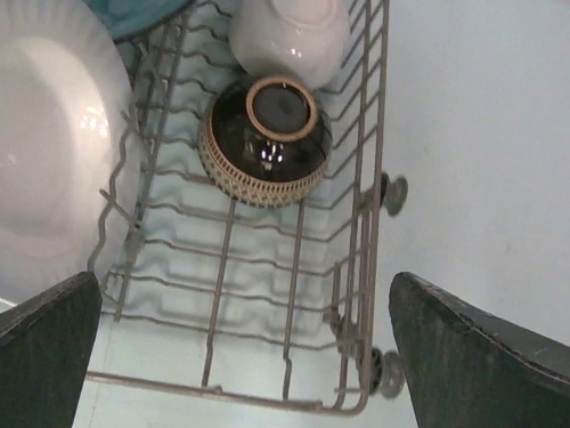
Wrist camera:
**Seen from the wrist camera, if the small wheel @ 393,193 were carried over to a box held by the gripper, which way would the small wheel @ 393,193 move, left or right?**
left

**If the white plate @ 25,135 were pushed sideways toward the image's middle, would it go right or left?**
right

